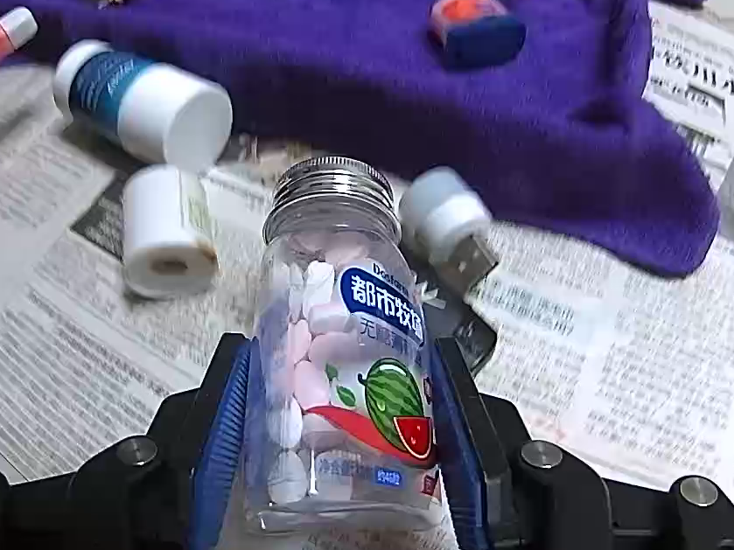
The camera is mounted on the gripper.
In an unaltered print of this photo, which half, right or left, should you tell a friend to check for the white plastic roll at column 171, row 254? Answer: left
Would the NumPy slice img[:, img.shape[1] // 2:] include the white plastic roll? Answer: no
